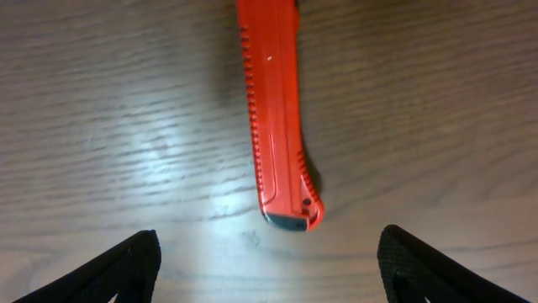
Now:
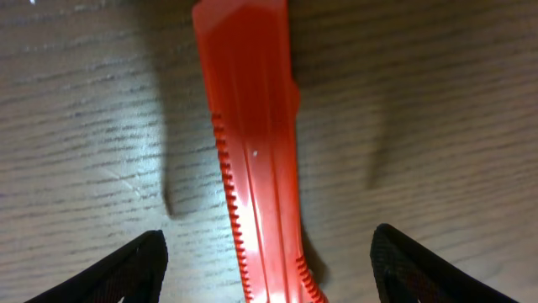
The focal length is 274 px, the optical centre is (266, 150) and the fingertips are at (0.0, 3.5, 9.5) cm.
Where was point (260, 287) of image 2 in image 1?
[269, 180]
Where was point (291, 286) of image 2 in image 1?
[293, 178]
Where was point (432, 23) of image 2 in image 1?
out of view
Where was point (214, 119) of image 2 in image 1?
[242, 31]
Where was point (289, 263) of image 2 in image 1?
[292, 155]
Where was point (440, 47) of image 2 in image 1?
out of view
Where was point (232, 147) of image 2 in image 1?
[253, 54]
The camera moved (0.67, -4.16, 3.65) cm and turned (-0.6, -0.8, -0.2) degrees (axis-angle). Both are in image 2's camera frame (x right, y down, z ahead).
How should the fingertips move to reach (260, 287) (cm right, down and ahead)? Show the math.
Match in image 1: (269, 180)
Lens distortion: small
With the camera's turn undone = (269, 180) rotated by (0.6, 0.8, 0.2) degrees = (273, 177)
Disparity in y = 177 - 287 = -110 px
Pixels from centre = 177 - 150 = 27 px
Depth = (focal length × move down - pixels from centre × move ahead) / disparity = (274 × (-4.16) - 27 × 3.65) / (-110) = (-1139.84 - 98.55) / (-110) = -1238.39 / (-110) = 11.3 cm
Right of the camera = (x - centre x) × depth / focal length = (260 - 266) × 11.3 / 274 = -0.2 cm
Down from the camera = (y - centre y) × depth / focal length = (287 - 150) × 11.3 / 274 = 5.7 cm
Offset = (right, down, depth) - fingertips = (-0.2, 5.7, 11.3) - (0.0, 3.5, 9.5) = (-0.2, 2.2, 1.8) cm
If I closed now, would that point be between the fingertips? no
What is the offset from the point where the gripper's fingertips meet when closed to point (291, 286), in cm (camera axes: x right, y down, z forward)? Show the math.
Match in image 1: (293, 178)
Lens distortion: small
With the camera's turn undone = (293, 178) rotated by (0.6, 0.8, 0.2) degrees = (297, 175)
Disparity in y = 175 - 286 = -111 px
Pixels from centre = 175 - 150 = 25 px
Depth = (focal length × move down - pixels from centre × move ahead) / disparity = (274 × (-4.16) - 25 × 3.65) / (-111) = (-1139.84 - 91.25) / (-111) = -1231.09 / (-111) = 11.1 cm
Right of the camera = (x - centre x) × depth / focal length = (291 - 266) × 11.1 / 274 = 1.0 cm
Down from the camera = (y - centre y) × depth / focal length = (286 - 150) × 11.1 / 274 = 5.5 cm
Offset = (right, down, depth) - fingertips = (1.0, 5.5, 11.1) - (0.0, 3.5, 9.5) = (1.0, 2.0, 1.6) cm
If I closed now, would that point be between the fingertips? no
